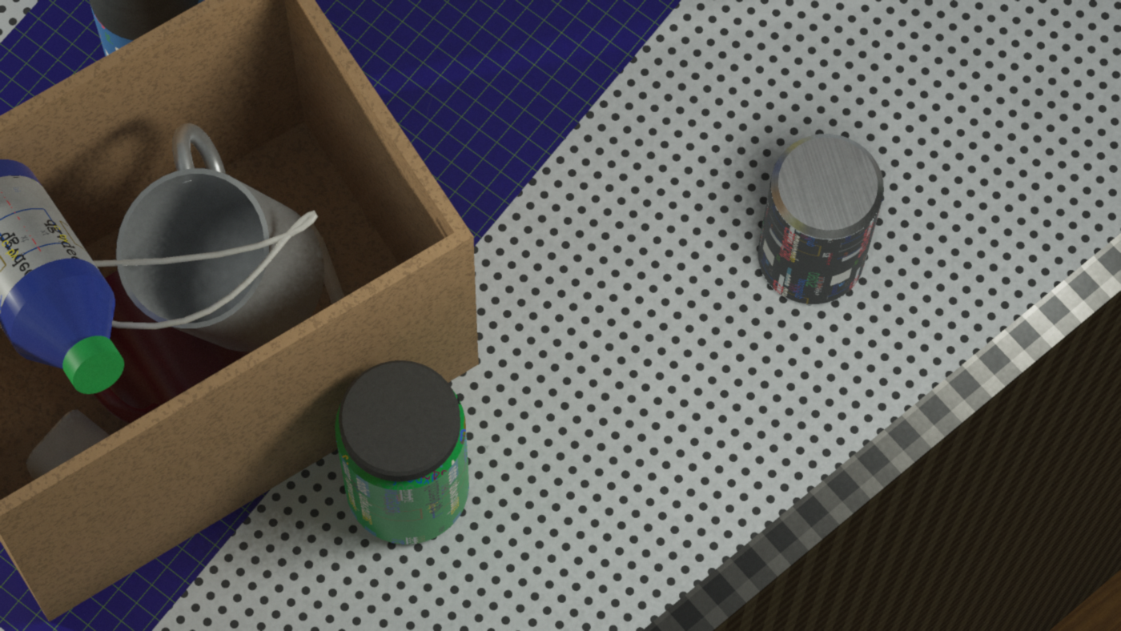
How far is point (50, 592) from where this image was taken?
1906mm

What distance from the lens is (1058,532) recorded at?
210.6 centimetres

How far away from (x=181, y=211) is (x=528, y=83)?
0.276 metres

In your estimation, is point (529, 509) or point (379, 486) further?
point (529, 509)

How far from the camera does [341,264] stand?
202.7 cm

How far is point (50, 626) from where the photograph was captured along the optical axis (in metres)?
1.953

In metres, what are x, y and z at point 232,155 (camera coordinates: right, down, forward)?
(-0.202, -0.099, 2.039)

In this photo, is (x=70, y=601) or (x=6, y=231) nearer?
(x=6, y=231)

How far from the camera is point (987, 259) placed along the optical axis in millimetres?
2036

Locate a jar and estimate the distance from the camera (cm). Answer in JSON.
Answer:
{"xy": [403, 452], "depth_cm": 184.4}

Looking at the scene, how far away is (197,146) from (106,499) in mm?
217

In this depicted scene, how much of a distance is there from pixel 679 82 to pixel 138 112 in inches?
14.23

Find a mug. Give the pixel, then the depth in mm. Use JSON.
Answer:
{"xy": [212, 225], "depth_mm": 1934}

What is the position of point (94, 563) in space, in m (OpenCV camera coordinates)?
(-0.269, 0.143, 1.909)

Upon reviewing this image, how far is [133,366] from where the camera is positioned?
6.326 ft

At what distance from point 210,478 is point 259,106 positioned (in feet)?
0.797

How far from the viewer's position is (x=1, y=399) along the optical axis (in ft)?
6.549

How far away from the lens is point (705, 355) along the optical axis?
2.013 meters
